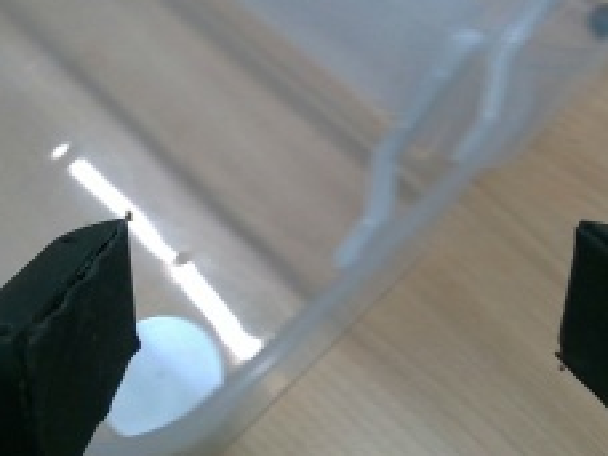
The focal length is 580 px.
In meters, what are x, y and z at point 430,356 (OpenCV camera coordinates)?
(0.053, 0.054, 0.246)

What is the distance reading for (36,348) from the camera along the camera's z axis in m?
0.07

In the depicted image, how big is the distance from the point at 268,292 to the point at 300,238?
0.03 meters

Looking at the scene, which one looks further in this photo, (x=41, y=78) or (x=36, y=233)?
(x=41, y=78)

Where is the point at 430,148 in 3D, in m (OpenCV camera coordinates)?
(0.065, -0.041, 0.299)

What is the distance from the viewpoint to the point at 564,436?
0.769 feet

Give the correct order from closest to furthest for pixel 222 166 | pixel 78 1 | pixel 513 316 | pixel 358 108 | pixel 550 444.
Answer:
pixel 550 444, pixel 513 316, pixel 222 166, pixel 358 108, pixel 78 1

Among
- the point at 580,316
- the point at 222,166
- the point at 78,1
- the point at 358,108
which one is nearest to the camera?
the point at 580,316

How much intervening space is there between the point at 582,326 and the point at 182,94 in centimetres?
25.2

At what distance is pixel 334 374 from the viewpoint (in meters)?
0.24

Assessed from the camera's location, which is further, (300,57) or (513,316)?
(300,57)

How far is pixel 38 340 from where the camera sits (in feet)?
0.22

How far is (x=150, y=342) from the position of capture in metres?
0.24

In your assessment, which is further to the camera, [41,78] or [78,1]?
[78,1]

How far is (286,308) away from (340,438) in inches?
2.27

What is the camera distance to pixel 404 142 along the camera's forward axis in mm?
298

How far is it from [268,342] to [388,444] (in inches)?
2.45

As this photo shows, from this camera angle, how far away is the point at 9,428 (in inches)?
2.62

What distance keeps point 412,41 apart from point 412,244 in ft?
0.43

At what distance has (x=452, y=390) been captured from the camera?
240mm

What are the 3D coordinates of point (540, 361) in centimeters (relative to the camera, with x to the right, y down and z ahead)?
(10.1, 5.7, 24.9)

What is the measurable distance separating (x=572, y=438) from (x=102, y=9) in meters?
0.32

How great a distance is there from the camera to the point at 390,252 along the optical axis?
268 millimetres
